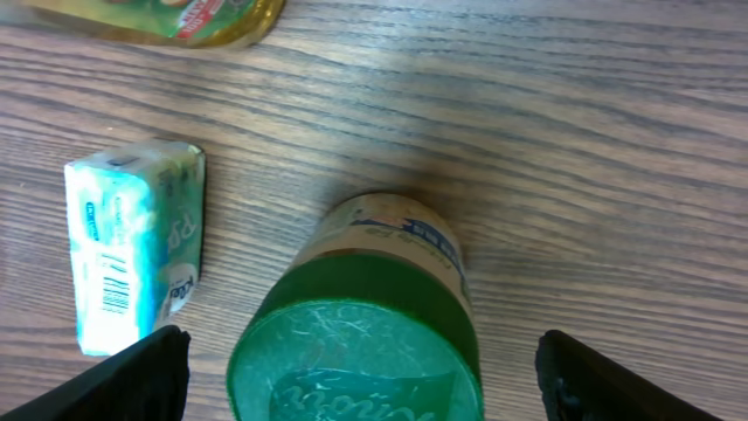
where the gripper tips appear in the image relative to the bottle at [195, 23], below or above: below
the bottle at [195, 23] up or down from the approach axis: up
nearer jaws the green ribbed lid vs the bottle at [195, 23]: green ribbed lid
